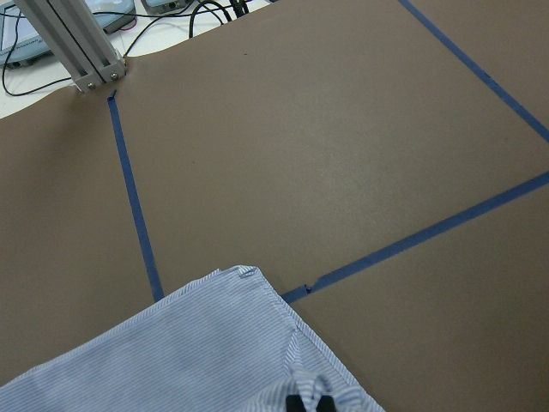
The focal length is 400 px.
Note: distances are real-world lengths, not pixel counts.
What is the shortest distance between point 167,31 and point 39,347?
0.608 meters

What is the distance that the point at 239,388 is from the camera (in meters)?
0.301

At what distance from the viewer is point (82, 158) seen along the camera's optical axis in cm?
47.3

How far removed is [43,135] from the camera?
508mm

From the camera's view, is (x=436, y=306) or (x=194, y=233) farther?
(x=194, y=233)

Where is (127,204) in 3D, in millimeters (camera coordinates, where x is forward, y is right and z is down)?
(425, -159, 0)

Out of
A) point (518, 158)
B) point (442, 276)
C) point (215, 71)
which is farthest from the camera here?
point (215, 71)

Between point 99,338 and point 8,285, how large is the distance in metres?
0.135

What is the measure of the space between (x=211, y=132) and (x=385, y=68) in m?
0.214

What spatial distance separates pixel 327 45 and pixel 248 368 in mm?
387

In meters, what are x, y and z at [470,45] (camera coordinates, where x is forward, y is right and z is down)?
(0.451, 0.222, -0.181)

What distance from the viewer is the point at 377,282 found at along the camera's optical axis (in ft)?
1.091

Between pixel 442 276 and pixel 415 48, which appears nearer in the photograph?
pixel 442 276

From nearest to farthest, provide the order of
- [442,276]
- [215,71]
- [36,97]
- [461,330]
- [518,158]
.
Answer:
[461,330]
[442,276]
[518,158]
[215,71]
[36,97]

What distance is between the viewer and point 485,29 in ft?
1.509

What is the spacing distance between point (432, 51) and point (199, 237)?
0.337 metres

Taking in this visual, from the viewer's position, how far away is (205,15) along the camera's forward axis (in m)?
0.754

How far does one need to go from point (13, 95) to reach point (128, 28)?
25.1 centimetres

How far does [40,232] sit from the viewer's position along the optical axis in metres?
0.428

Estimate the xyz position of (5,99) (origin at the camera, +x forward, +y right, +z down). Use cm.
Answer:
(74.5, -51.0, -19.9)

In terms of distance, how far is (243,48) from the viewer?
0.524m

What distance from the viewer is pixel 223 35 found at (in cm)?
54.6

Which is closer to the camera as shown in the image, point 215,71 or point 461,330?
point 461,330
